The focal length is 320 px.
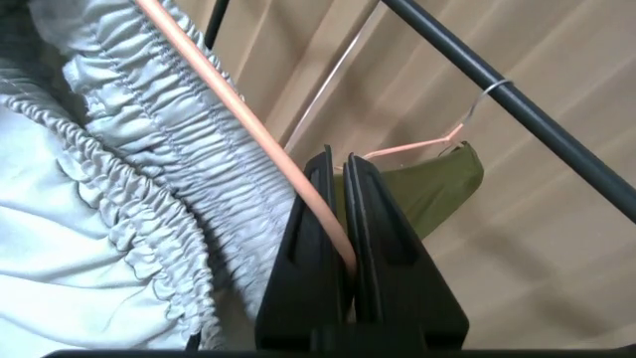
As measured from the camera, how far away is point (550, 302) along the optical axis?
0.669 m

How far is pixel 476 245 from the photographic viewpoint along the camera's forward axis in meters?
0.691

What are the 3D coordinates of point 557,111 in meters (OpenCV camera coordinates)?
(0.379, -0.106, 0.493)

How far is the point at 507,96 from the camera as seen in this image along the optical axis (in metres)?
0.308

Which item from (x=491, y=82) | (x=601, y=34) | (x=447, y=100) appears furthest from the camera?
(x=447, y=100)

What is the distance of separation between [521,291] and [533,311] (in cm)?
5.9

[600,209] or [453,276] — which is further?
[453,276]

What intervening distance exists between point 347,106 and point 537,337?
2.216ft

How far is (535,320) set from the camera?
0.707m

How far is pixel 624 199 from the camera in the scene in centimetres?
27.3

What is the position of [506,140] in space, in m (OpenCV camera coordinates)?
(0.338, -0.069, 0.561)

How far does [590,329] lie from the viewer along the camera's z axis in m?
0.650

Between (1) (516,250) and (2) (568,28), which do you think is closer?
(2) (568,28)

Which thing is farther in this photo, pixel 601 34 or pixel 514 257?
pixel 514 257

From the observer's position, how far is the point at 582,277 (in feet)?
2.010

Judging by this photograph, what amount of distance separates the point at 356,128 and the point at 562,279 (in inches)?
20.50

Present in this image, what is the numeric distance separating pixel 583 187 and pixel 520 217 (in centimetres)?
11.4

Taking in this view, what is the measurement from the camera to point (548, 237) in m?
0.606

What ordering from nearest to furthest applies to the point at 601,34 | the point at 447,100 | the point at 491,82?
the point at 491,82 → the point at 601,34 → the point at 447,100

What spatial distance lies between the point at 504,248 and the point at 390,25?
1.632 ft

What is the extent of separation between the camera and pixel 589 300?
24.67 inches

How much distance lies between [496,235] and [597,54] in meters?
0.361

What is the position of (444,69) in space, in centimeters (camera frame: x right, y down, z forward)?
(23.0, -19.5, 56.3)
